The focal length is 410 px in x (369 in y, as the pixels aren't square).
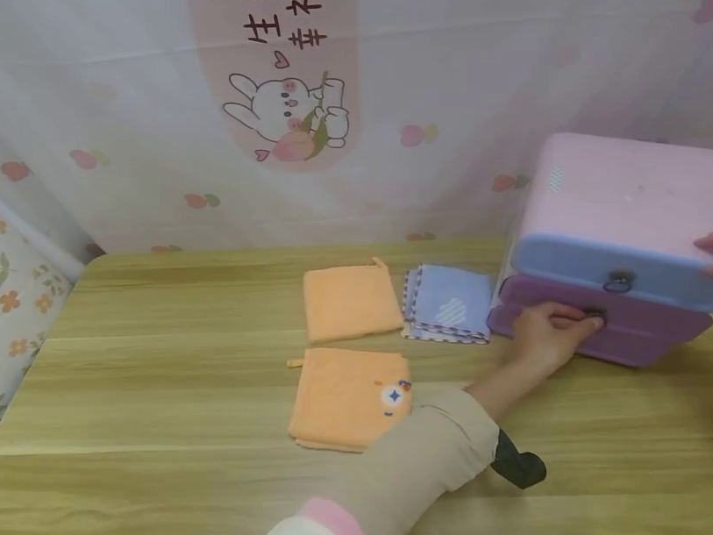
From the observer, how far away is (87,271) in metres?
0.673

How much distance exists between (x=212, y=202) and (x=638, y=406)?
0.631 meters

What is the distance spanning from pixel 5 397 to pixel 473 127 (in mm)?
723

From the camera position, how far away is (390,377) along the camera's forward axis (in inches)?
20.41

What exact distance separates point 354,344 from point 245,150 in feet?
1.050

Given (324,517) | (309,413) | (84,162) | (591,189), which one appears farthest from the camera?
(84,162)

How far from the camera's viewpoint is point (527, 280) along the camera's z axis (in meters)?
0.454

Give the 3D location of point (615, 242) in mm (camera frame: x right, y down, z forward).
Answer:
(244, -26, 394)

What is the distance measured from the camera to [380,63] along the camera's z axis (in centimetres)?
46.0

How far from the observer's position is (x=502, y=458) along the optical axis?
13.74 inches

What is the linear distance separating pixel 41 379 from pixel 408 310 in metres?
0.507

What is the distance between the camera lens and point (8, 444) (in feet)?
1.573

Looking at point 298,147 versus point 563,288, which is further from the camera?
point 298,147

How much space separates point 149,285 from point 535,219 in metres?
0.563

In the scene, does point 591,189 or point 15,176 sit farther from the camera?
point 15,176

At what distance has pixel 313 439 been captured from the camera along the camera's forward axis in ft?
1.540

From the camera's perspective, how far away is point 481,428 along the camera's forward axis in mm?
330

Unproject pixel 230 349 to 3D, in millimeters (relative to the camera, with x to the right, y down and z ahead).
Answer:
(-177, 127, 573)

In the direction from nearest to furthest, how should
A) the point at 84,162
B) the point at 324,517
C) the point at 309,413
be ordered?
the point at 324,517
the point at 309,413
the point at 84,162

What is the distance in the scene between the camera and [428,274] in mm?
611

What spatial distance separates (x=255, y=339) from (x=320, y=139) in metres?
0.318

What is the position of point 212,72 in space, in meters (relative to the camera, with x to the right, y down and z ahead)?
(-0.159, -0.238, 0.452)

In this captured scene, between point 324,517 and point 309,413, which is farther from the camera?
point 309,413
